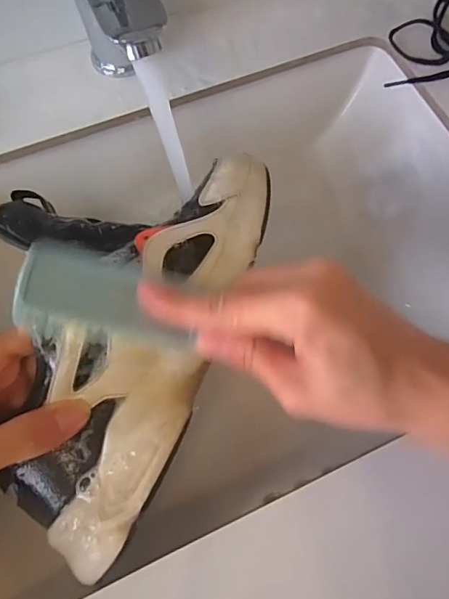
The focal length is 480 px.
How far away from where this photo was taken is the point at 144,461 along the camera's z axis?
27.2 centimetres

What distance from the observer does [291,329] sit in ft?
0.769

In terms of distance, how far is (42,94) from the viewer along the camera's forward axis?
40.8cm

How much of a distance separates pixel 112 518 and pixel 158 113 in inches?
9.02

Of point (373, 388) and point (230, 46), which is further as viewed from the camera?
point (230, 46)

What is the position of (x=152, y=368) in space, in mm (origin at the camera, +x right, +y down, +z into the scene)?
(-41, 40, 293)

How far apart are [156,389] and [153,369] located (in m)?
0.012

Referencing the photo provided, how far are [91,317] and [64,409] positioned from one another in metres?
0.051

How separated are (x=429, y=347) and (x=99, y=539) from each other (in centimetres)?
19.8

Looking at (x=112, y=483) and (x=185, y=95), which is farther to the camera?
(x=185, y=95)

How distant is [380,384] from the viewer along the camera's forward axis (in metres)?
0.233

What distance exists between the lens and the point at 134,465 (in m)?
0.272

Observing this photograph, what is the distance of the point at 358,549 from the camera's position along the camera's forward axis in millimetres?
271

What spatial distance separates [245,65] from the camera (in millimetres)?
396

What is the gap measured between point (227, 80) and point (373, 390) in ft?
0.933

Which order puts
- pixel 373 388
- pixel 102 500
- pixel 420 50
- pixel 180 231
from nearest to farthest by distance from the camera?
pixel 373 388, pixel 102 500, pixel 180 231, pixel 420 50

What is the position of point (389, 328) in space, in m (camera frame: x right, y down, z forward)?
(0.085, 0.014, 0.242)

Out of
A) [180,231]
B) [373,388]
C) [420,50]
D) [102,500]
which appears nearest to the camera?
[373,388]

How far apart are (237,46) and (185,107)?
7.6 cm

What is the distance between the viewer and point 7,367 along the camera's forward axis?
272 mm

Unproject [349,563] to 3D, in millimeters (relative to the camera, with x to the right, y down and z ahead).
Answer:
(69, 144, 270)

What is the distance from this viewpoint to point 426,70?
0.381m
